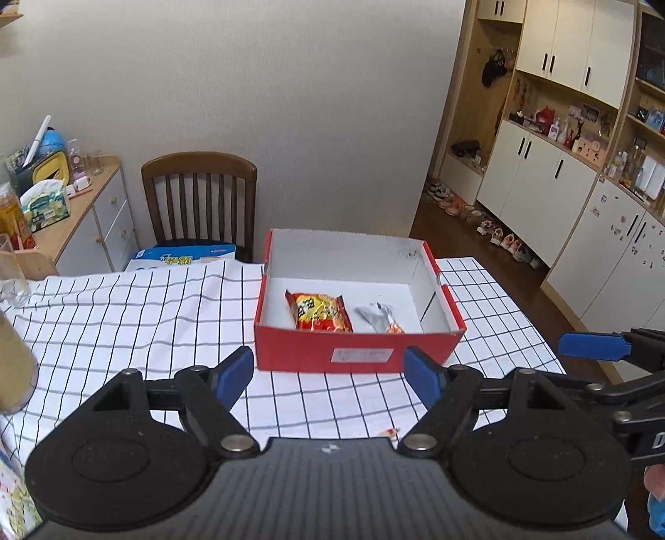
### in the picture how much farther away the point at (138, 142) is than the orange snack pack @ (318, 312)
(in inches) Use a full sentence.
In this image, the point at (138, 142) is behind the orange snack pack @ (318, 312) by roughly 17.1 inches.

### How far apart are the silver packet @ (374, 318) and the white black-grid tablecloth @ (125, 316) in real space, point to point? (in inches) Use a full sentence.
The distance of the silver packet @ (374, 318) from the white black-grid tablecloth @ (125, 316) is about 17.1 inches.

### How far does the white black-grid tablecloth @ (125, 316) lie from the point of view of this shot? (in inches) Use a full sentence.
The white black-grid tablecloth @ (125, 316) sits 18.0 inches from the camera.

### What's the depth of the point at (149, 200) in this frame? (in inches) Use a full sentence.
Along the camera's viewing axis, the point at (149, 200) is 40.5 inches out.

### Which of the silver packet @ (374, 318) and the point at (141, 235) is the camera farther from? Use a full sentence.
In this photo, of the silver packet @ (374, 318) and the point at (141, 235), the more distant one is the point at (141, 235).

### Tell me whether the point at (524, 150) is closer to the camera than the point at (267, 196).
No.

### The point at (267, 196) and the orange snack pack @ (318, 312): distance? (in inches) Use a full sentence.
The Euclidean distance from the point at (267, 196) to the orange snack pack @ (318, 312) measures 34.4 inches.

